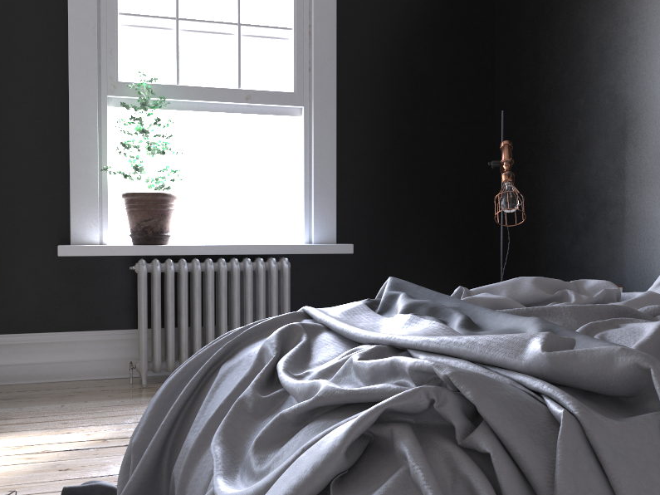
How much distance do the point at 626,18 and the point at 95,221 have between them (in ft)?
11.8

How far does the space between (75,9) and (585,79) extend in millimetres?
3366

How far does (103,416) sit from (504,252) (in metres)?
3.31

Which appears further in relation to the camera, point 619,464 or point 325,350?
point 325,350

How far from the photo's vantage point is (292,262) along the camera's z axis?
5.42 meters

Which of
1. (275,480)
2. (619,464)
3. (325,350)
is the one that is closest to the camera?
(619,464)

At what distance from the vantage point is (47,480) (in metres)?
2.92

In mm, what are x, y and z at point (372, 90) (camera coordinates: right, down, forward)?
(320, -1192, 5600)

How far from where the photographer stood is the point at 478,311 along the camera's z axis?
2.39 m

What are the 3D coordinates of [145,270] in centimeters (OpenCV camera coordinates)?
(-118, 15, 471)

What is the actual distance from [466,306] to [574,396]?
1.02 m

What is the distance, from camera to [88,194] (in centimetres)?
482

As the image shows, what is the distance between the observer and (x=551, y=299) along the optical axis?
2812 millimetres

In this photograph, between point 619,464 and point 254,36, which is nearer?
point 619,464

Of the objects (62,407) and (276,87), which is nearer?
(62,407)

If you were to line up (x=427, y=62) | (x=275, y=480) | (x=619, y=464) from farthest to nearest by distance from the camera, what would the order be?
(x=427, y=62), (x=275, y=480), (x=619, y=464)

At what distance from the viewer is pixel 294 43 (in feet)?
17.4

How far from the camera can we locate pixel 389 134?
18.6 ft

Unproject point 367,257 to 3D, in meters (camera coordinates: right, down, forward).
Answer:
(0.28, 0.07, 5.61)

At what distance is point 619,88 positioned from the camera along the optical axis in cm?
458

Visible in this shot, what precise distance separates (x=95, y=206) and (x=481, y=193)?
9.77 feet

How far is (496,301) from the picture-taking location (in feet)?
8.97

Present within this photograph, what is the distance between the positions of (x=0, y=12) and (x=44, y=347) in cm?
220
